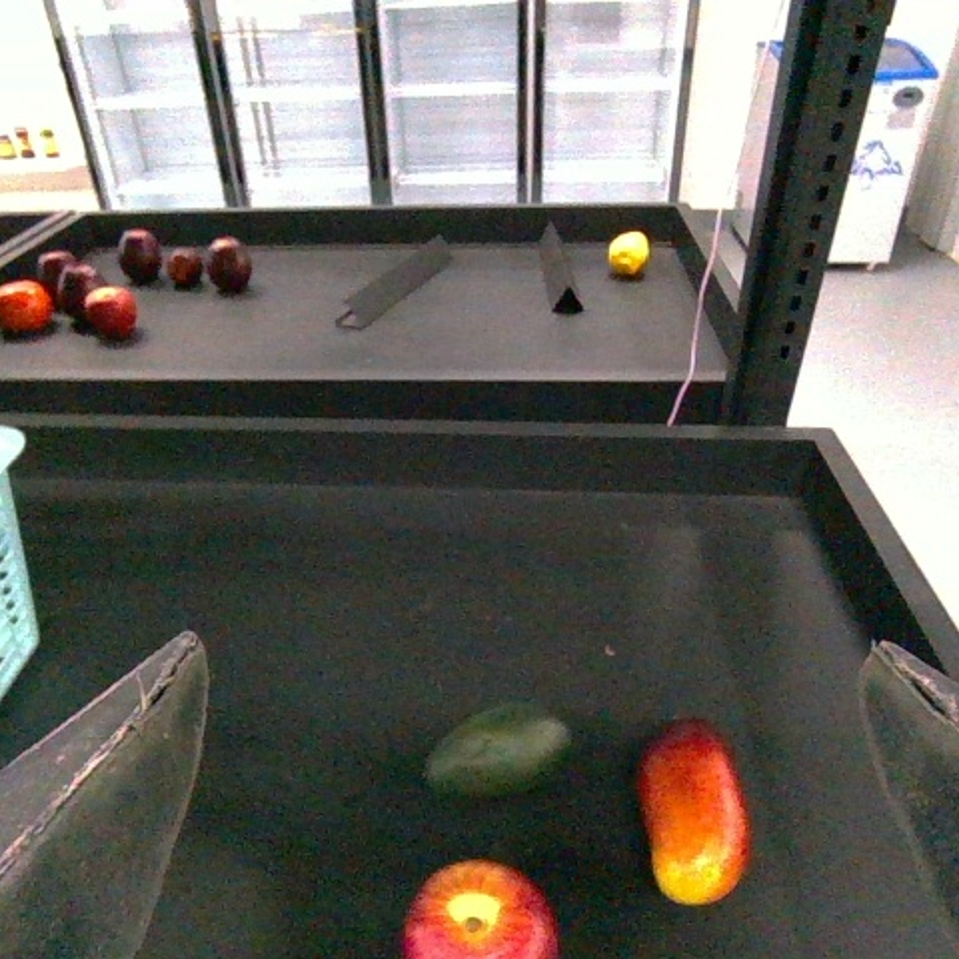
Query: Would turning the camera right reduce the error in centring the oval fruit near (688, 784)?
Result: yes
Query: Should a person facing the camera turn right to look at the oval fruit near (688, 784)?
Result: no
